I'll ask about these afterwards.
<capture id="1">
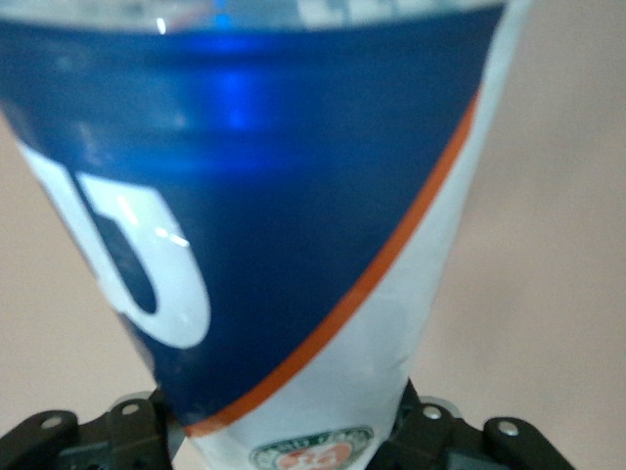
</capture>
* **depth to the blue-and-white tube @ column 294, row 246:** 8 cm
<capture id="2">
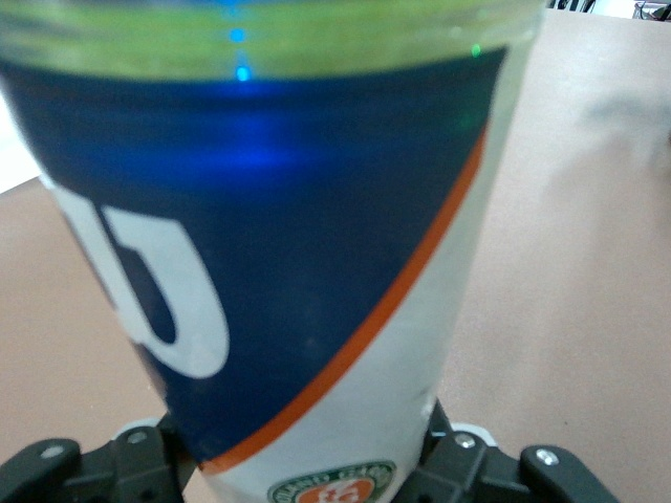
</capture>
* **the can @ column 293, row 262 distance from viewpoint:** 6 cm
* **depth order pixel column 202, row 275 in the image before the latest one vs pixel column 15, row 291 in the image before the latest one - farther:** pixel column 15, row 291 in the image before the latest one
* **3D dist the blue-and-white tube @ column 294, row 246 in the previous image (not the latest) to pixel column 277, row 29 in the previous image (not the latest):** 5 cm
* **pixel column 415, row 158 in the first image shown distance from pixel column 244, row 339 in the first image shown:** 7 cm
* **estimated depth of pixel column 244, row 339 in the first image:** 8 cm
